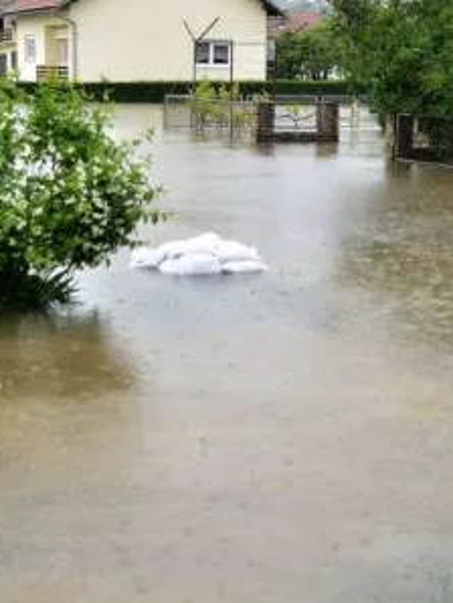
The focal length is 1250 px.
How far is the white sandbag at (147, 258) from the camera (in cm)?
1107.8
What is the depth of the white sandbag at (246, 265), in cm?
1095.3
